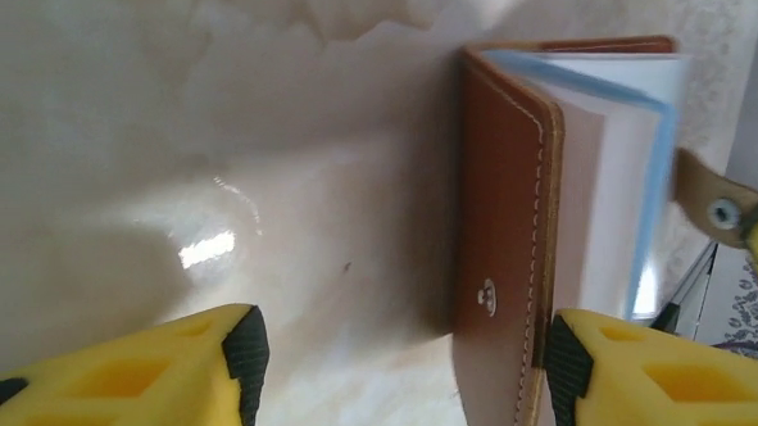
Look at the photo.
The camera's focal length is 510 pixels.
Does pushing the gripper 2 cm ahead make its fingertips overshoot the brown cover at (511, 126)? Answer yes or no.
No
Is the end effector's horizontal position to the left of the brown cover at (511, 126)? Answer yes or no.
Yes
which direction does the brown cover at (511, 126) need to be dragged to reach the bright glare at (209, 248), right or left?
Left
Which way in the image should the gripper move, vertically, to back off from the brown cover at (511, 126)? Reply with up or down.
Down
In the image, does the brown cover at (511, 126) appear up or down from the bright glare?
Up
